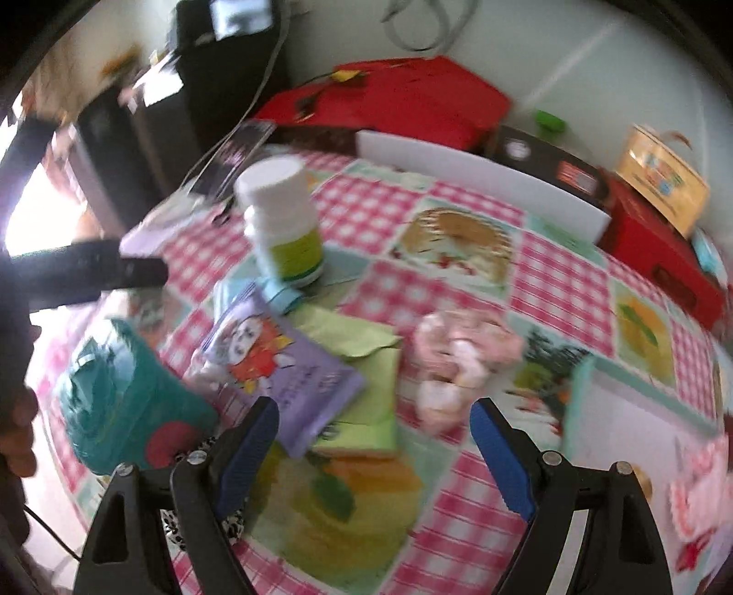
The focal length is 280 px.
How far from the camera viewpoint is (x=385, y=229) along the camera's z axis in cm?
28.0

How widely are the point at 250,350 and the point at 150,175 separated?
67.0 centimetres

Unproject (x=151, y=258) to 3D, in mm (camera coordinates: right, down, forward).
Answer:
(-129, -38, 125)

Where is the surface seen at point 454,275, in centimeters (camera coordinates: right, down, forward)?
(7.5, -4.3, 24.4)

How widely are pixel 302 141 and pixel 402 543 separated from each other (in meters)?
0.64

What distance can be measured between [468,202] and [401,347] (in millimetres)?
216

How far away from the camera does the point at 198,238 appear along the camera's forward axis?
282mm

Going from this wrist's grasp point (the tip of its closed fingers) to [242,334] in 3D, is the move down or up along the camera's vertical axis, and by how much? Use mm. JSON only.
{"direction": "up", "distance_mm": 30}

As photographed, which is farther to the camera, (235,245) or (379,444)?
(235,245)

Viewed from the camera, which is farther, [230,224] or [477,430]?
[230,224]

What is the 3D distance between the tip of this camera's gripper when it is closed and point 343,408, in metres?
0.03

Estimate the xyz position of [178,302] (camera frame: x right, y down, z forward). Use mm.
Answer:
(-190, -20, 231)

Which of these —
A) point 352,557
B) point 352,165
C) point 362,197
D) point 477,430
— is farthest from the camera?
point 352,165

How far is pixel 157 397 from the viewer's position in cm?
10.9

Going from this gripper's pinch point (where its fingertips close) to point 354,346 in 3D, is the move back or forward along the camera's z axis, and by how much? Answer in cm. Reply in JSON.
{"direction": "forward", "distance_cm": 4.7}

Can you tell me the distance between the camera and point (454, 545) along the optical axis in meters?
0.12

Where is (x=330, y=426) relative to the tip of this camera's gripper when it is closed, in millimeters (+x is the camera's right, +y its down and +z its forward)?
(-23, 21, 18)

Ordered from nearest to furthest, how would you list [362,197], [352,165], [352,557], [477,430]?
[477,430]
[352,557]
[362,197]
[352,165]

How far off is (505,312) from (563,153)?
0.28 metres

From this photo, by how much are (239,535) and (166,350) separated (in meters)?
0.17

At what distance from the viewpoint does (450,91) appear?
1.092ft

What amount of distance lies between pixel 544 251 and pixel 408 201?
16.6cm

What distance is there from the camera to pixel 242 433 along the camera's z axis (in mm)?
81

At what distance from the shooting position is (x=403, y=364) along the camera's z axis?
0.20 m

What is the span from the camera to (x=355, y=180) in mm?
334

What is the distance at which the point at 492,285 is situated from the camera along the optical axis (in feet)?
0.78
